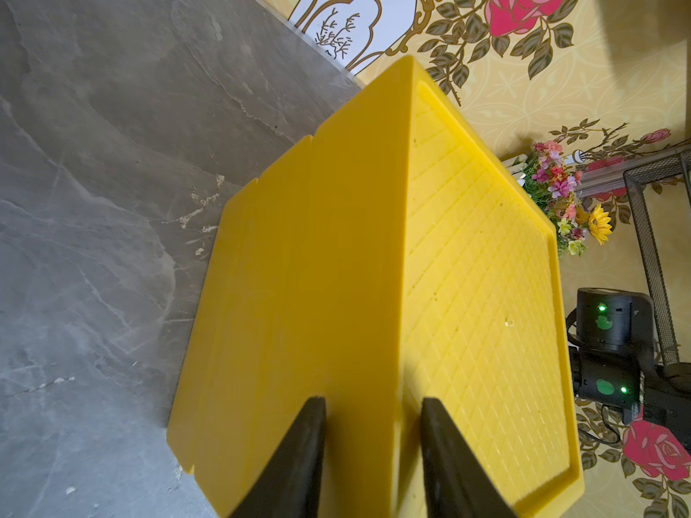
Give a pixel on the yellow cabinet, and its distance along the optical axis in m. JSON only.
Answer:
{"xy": [333, 292], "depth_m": 0.113}

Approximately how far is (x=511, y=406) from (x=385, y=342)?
92 mm

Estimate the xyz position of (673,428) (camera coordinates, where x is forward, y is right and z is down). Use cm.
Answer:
(24.9, 30.6, 14.8)

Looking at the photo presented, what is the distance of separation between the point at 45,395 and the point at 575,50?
64.8 centimetres

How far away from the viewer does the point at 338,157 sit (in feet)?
0.441

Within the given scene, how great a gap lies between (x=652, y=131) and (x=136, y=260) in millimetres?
816

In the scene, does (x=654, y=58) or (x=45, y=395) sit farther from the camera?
(x=654, y=58)

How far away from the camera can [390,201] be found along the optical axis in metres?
0.102

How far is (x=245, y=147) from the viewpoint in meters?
0.303

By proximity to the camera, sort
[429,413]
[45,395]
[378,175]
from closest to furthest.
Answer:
[429,413] → [378,175] → [45,395]

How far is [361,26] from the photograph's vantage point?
1.252 ft

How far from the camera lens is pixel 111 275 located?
226mm

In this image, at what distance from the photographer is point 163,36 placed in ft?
0.881

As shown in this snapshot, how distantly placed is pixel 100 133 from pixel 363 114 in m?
0.222

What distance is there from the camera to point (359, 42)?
403 millimetres

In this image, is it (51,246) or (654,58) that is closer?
(51,246)

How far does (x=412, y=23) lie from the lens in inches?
14.59

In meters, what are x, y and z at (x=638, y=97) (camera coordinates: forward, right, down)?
(0.432, 0.483, -0.250)
